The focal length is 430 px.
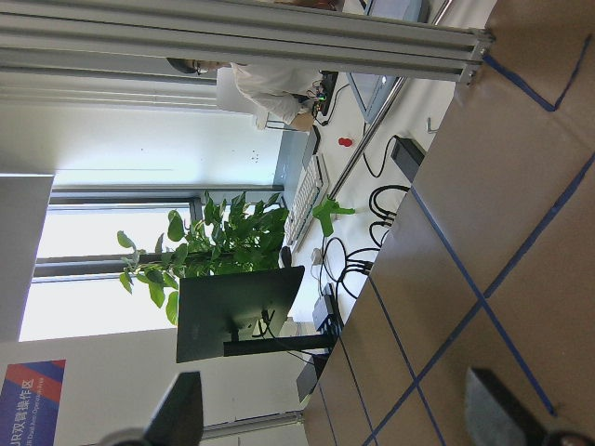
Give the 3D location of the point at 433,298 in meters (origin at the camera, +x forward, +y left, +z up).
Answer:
(0.695, -0.215, -0.122)

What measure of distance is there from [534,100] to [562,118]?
0.153 feet

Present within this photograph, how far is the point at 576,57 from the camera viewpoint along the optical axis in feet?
1.456

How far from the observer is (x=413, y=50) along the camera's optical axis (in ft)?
1.739

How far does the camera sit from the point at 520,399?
53.0 cm

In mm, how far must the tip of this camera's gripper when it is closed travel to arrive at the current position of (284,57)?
420

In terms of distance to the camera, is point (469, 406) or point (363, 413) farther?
point (363, 413)

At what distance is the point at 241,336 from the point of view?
1.272 meters

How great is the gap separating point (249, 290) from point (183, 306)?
16.8 cm

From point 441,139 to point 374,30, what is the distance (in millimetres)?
230

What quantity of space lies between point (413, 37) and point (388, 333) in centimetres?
54.5

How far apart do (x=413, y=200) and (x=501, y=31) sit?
29.3 cm

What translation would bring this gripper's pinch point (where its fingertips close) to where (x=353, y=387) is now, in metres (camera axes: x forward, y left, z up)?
(0.846, -0.114, -0.326)

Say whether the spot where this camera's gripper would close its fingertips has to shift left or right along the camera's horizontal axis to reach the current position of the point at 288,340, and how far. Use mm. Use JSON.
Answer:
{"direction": "left", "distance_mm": 43}

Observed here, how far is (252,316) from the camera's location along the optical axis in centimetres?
121.1

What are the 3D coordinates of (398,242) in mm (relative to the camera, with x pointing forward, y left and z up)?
(793, -181, -35)

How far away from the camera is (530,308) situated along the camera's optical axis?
512 mm

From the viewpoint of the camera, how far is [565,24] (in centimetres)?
45.4

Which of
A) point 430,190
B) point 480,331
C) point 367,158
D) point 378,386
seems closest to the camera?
point 480,331

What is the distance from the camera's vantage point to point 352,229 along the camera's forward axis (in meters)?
1.150

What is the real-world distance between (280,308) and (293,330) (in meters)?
0.404

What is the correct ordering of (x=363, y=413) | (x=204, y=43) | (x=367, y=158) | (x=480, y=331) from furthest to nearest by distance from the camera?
(x=367, y=158) > (x=363, y=413) > (x=480, y=331) > (x=204, y=43)

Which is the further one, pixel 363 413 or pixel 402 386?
pixel 363 413

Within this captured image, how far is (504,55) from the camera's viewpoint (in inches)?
21.11

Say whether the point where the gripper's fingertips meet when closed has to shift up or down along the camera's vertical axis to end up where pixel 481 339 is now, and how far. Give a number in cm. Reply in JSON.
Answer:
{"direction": "down", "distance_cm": 10.3}

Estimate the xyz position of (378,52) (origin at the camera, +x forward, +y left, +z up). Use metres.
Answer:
(0.520, -0.095, 0.205)

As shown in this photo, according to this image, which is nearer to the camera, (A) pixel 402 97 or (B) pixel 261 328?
(A) pixel 402 97
